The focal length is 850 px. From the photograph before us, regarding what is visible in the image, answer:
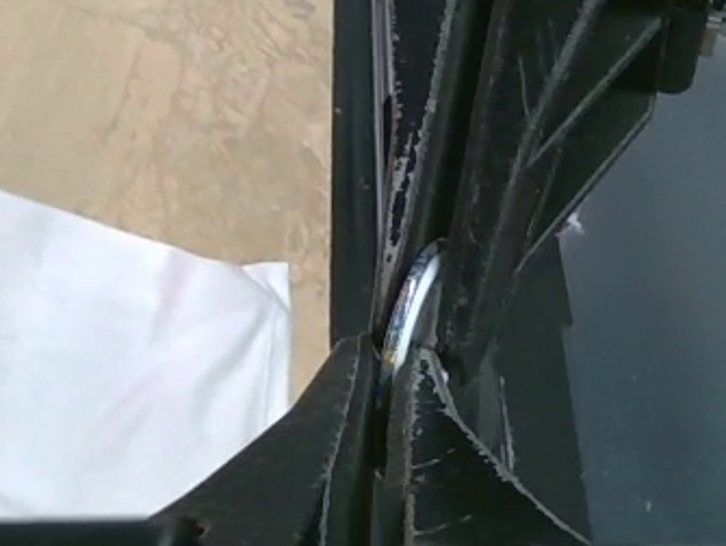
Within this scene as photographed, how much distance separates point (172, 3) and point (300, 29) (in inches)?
3.35

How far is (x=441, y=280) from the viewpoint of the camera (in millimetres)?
141

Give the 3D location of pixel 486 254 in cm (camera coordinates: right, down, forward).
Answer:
(2.0, -0.3, 13.8)

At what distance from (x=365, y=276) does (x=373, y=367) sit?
0.342 m

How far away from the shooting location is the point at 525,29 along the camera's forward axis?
0.128m

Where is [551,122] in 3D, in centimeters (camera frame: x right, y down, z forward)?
(3.3, -2.6, 14.4)

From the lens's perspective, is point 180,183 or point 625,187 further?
point 625,187

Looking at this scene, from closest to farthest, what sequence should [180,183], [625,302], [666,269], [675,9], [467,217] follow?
[467,217] < [675,9] < [180,183] < [625,302] < [666,269]

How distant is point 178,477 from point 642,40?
27.9 centimetres

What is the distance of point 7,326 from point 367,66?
29.3 centimetres

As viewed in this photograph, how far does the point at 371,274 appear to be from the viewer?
0.486 metres

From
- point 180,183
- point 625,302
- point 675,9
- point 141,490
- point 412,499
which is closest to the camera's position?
point 412,499

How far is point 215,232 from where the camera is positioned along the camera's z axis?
0.436m

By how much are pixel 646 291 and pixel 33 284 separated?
39.4 centimetres

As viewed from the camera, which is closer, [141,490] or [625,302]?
[141,490]

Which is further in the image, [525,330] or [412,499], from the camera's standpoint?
[525,330]

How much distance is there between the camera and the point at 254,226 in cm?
45.0

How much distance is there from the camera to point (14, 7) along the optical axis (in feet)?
1.443

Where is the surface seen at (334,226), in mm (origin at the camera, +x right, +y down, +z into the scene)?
(-15, -27, 478)

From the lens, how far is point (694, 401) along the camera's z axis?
1.788 ft

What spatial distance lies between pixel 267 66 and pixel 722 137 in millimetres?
447

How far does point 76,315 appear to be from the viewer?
37.6 cm

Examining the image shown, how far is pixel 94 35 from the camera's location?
457 millimetres
